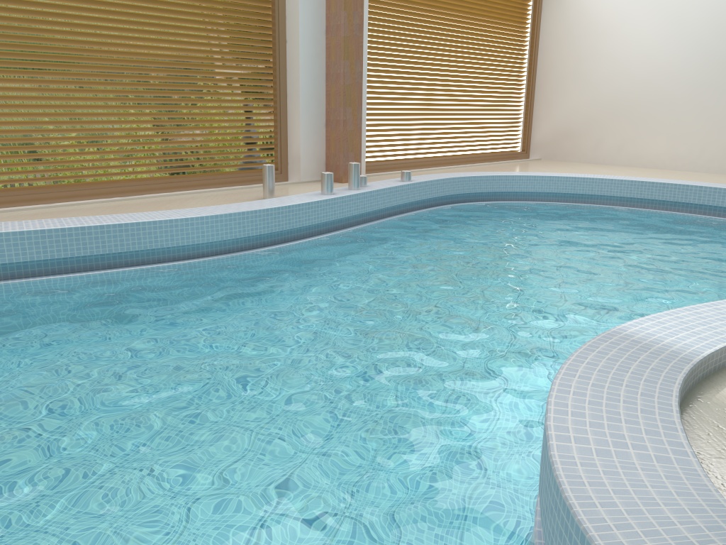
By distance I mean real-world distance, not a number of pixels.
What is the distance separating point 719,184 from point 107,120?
6522 mm

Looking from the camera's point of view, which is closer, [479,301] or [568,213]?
[479,301]

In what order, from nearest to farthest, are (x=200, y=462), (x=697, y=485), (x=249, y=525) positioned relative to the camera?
(x=697, y=485), (x=249, y=525), (x=200, y=462)

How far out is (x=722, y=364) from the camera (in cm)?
225

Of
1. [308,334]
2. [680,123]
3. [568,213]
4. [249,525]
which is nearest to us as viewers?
[249,525]

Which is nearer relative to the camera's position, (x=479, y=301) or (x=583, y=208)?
(x=479, y=301)

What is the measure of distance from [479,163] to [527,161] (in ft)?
3.39

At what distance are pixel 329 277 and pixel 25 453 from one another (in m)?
2.44

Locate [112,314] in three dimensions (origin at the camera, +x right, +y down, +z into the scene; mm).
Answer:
(-1384, 233, 3473)

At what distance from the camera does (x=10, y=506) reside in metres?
1.83

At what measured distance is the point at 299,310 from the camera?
11.8ft

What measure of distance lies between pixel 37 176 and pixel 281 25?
29.4 feet

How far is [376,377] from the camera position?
273 centimetres

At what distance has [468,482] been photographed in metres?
1.99

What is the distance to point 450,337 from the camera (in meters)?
3.22

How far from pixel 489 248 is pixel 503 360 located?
2.40 metres

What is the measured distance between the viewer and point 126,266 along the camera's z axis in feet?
14.7

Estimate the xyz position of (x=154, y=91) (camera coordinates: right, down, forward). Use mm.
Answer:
(-2055, -1776, 6188)

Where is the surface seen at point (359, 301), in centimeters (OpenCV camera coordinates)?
(-2, 17, 378)

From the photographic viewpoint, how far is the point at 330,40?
6.95 meters

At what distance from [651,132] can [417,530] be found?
922 centimetres

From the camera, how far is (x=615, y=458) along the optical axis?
4.95 ft
